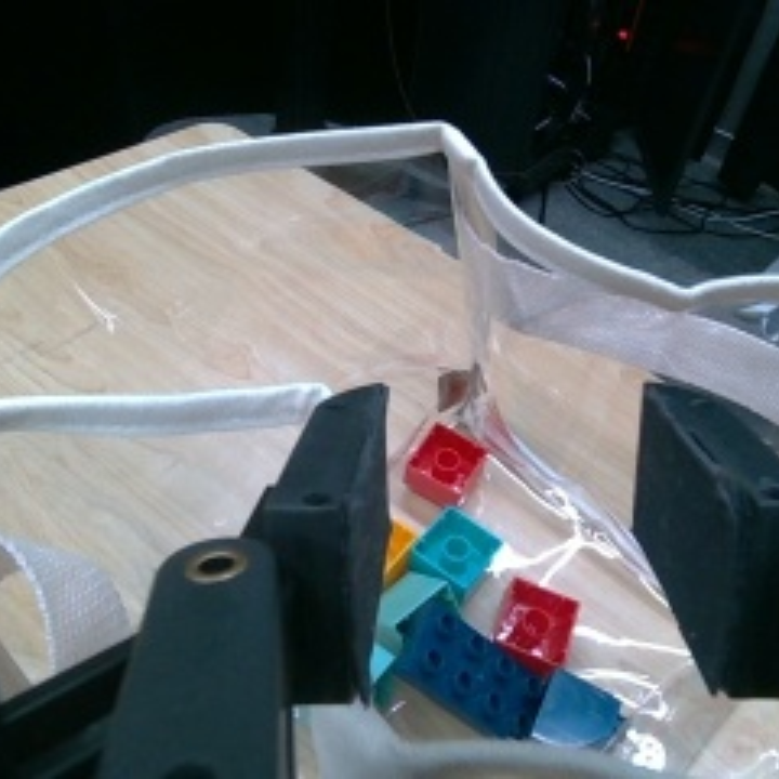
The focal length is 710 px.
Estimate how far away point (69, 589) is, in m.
0.17
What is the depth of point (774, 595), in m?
0.07
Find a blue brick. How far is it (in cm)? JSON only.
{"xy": [456, 667], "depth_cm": 28.2}
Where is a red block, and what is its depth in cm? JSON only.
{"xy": [537, 618], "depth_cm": 30.5}
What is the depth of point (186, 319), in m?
0.43
